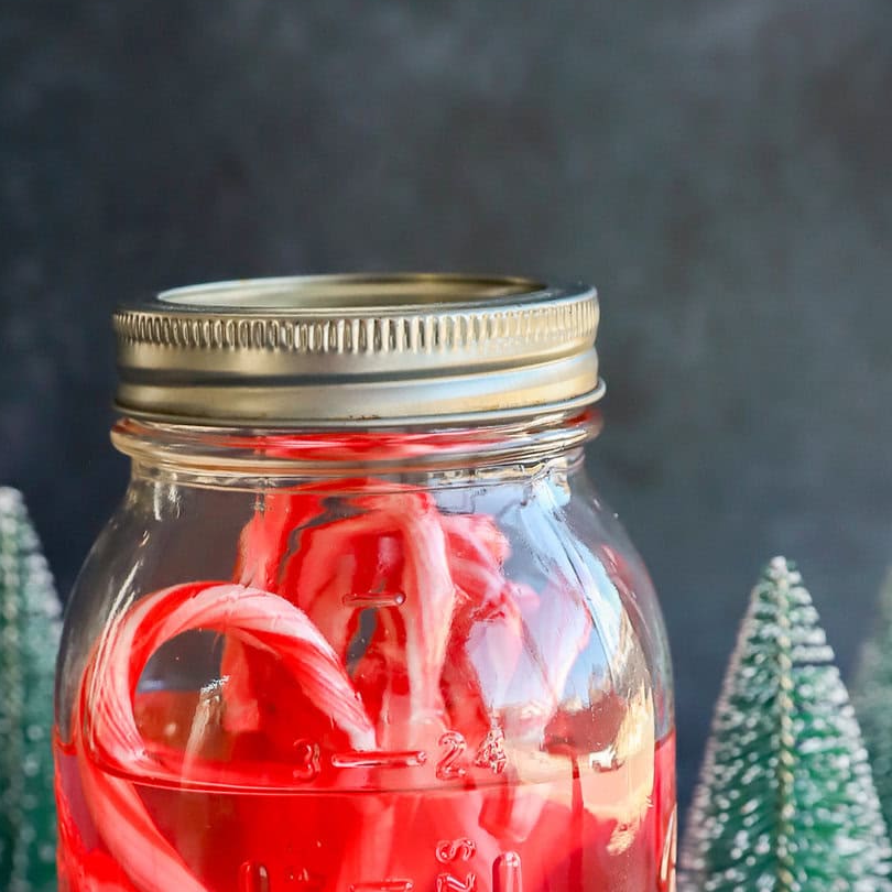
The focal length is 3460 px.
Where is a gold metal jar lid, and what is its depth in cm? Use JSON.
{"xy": [359, 350], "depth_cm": 48.5}
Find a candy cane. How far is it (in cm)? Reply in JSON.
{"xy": [188, 891], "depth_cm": 51.0}
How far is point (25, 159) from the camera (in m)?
0.746
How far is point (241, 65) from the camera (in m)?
0.739
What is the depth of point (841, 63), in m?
0.745
